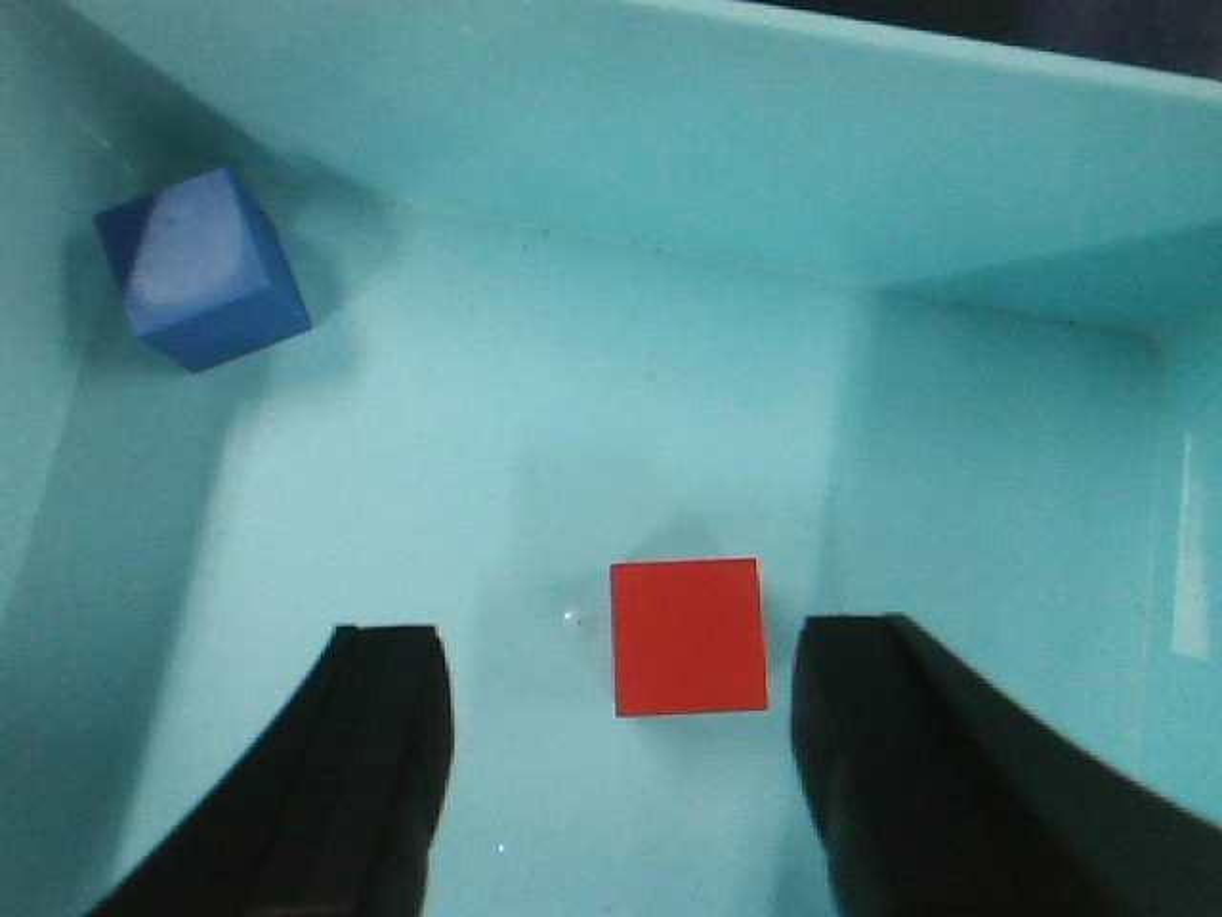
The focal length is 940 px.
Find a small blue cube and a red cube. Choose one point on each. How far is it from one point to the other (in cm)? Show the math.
Small blue cube: pixel (193, 249), depth ≈ 23.1 cm
Red cube: pixel (690, 616), depth ≈ 21.9 cm
Difference in the image plane ≈ 14.9 cm
Depth difference = 23.1 - 21.9 = 1.2 cm
Total distance = √(difference in the image plane² + depth difference²) = √(14.9² + 1.2²) = 14.9 cm
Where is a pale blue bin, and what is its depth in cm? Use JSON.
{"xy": [833, 300], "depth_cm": 27.2}
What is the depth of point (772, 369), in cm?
26.7
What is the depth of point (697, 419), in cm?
26.4
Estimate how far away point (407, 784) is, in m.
0.092
